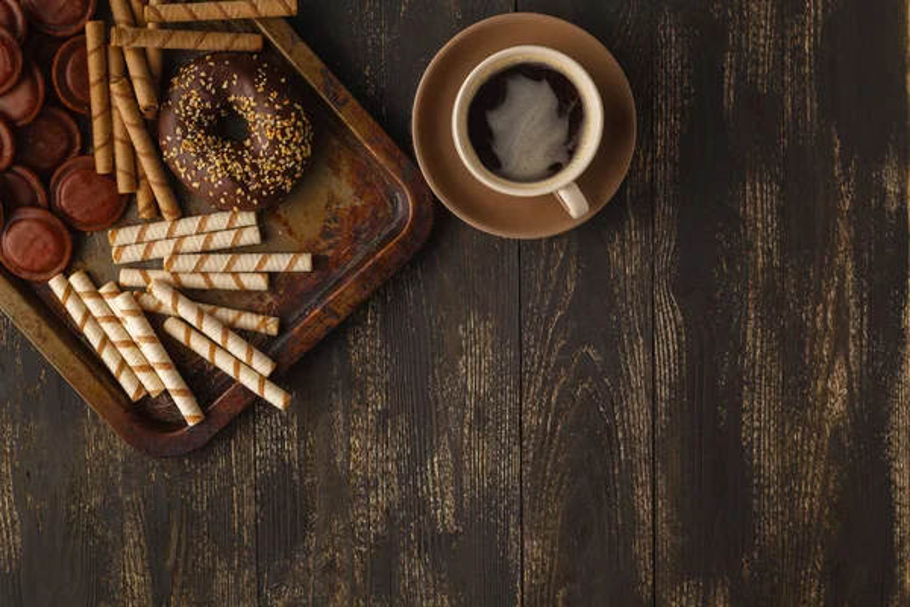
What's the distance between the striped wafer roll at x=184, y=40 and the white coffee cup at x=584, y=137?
The straight-line distance between the striped wafer roll at x=184, y=40 and the white coffee cup at x=584, y=137 is 261 mm.
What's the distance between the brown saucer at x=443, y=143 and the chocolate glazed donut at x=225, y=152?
The straight-line distance between the brown saucer at x=443, y=143 and the chocolate glazed donut at x=225, y=152 is 139 mm.
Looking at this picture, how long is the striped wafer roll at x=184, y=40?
The true length of the striped wafer roll at x=184, y=40, not its pixel size, is 95 mm.
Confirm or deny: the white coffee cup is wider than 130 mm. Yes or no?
No
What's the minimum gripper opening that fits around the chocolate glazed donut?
The true width of the chocolate glazed donut is 89 mm.
